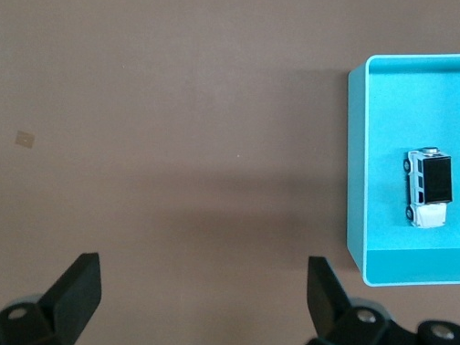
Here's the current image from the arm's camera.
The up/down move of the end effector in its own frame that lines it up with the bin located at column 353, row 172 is 4.0 centimetres down.
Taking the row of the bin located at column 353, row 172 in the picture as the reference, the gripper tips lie below it.
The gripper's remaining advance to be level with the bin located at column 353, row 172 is 37.3 centimetres.
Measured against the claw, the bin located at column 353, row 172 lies right.
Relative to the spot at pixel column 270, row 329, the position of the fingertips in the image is higher.
